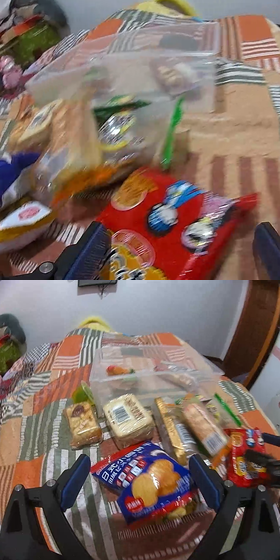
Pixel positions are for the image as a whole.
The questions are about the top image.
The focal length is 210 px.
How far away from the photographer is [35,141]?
0.697 feet

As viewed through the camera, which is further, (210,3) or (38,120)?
(210,3)

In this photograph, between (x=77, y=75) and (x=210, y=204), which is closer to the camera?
(x=210, y=204)

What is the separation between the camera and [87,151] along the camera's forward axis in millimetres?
144

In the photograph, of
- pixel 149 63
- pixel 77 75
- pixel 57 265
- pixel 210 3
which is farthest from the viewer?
pixel 210 3

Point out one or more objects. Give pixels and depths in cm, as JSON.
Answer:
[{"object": "yellow-and-white packet", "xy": [19, 224], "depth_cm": 12.2}, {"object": "green zip bag", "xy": [126, 126], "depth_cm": 15.9}, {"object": "red snack bag", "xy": [159, 244], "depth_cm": 9.4}]

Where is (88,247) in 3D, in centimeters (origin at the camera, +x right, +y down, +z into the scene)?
(-2.5, 4.7, 8.3)

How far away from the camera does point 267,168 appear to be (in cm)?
14.8

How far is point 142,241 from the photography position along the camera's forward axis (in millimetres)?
99

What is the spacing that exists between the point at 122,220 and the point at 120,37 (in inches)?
12.38

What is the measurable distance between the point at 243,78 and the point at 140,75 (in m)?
0.139

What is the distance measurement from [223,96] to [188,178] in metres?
0.125

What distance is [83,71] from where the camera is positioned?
0.225m

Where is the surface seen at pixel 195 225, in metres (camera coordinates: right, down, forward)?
(0.027, 0.042, 0.094)

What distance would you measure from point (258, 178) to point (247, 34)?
0.550m

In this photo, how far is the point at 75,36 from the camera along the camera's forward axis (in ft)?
3.303

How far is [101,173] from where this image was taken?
141 millimetres

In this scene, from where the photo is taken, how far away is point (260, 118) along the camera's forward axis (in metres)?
0.185
